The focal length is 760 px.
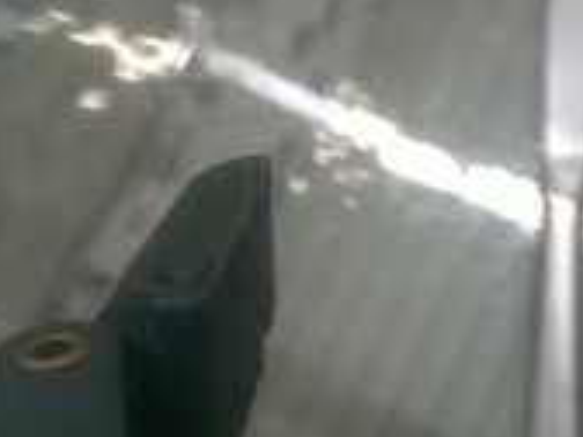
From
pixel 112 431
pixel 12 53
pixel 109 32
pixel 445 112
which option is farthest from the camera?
pixel 445 112

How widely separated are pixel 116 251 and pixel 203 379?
14.3cm

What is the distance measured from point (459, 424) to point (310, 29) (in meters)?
0.111

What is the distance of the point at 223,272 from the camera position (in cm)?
7.7

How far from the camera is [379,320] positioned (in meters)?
0.189

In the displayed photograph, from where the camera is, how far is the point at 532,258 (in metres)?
0.182

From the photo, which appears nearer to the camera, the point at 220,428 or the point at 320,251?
the point at 220,428

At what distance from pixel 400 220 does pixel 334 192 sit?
0.062 feet

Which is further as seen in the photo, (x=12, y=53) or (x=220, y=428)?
(x=12, y=53)

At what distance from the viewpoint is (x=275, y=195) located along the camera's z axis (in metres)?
0.202

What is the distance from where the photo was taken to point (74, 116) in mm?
177

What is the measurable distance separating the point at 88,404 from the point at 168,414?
13 millimetres

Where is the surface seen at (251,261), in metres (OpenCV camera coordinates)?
(-0.004, 0.005, 0.091)

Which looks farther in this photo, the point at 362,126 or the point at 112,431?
the point at 362,126

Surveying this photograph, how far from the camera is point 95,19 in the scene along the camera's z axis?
0.167 m

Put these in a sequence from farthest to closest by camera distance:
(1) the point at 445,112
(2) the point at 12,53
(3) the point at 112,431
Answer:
(1) the point at 445,112, (2) the point at 12,53, (3) the point at 112,431

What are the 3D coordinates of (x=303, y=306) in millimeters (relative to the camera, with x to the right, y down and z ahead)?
(4, 22, 195)

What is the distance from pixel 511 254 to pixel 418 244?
0.077 ft

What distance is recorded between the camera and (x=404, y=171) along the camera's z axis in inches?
7.65

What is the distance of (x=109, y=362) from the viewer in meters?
0.068

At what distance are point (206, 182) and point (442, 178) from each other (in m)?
0.106

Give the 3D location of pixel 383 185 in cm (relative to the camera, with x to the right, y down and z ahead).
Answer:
(2.4, -0.9, 19.5)

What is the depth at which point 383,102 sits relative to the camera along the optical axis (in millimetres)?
199
